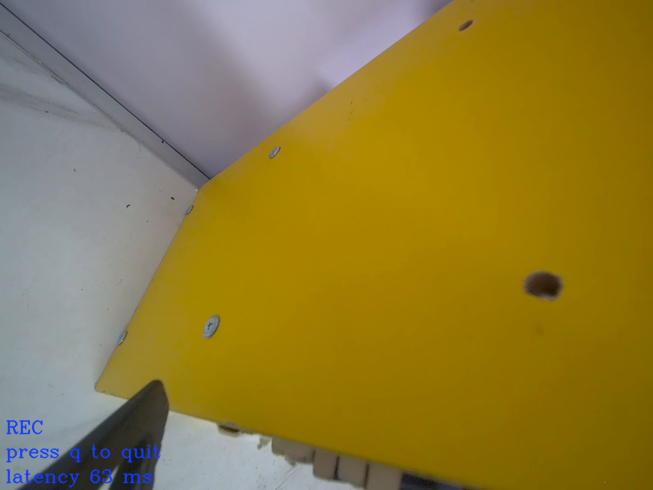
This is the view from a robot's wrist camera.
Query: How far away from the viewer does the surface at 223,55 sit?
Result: Somewhere near 22.7 centimetres.
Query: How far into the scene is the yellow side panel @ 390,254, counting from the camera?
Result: Roughly 9.0 centimetres.
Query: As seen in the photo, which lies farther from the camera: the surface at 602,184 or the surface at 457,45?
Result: The surface at 457,45 is further.
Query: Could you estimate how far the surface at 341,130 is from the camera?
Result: It's about 15.4 centimetres away.
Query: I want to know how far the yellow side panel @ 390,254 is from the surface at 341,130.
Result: Just about 9.0 centimetres.
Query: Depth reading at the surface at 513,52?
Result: Looks like 10.2 centimetres.
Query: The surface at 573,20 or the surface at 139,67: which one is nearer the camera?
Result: The surface at 573,20, it seems.
